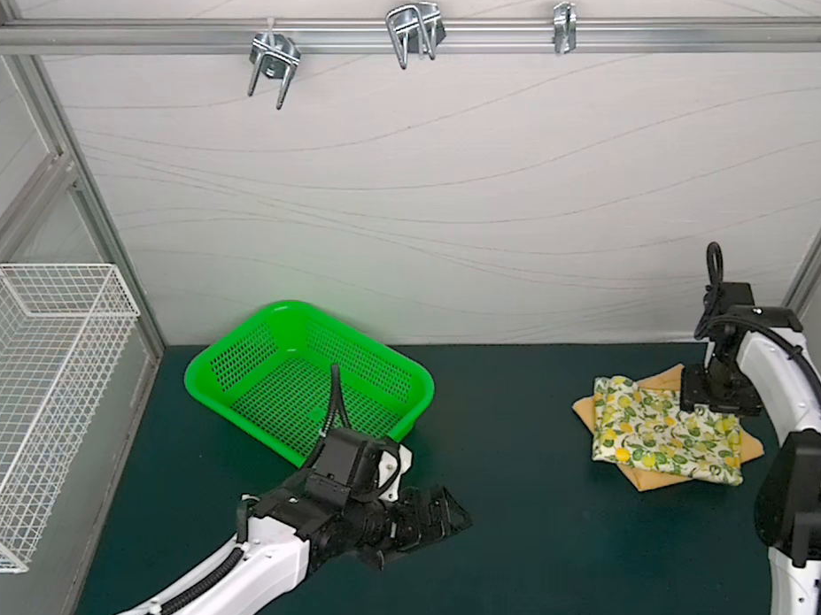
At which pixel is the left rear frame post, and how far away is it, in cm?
(40, 97), 87.5 cm
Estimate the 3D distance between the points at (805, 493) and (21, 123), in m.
1.077
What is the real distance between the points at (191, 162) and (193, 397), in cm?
36.1
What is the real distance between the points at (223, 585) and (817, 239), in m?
1.083
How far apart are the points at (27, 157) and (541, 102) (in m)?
0.713
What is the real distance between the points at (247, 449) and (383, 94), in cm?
55.6
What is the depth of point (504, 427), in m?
1.113
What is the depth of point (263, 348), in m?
1.188
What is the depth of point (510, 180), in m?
1.008
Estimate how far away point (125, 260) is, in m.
1.100
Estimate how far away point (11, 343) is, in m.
0.799
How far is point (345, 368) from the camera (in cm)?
117.8
